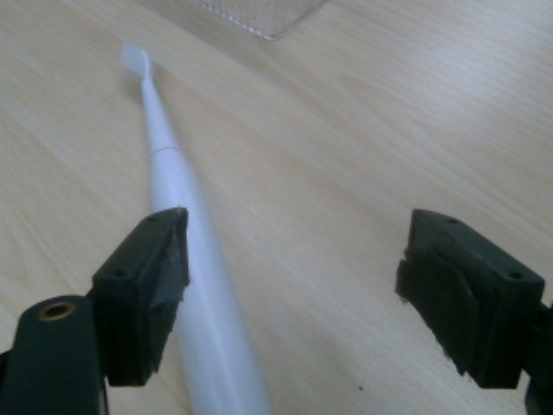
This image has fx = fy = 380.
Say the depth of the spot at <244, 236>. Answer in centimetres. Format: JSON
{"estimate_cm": 17.2}
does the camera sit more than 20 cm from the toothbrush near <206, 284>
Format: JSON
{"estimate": false}
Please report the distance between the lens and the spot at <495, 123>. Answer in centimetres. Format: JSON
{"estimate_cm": 21.0}
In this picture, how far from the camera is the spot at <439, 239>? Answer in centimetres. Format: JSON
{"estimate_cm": 8.8}
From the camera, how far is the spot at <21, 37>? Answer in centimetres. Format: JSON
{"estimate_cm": 23.2}
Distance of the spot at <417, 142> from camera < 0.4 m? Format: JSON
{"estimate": true}
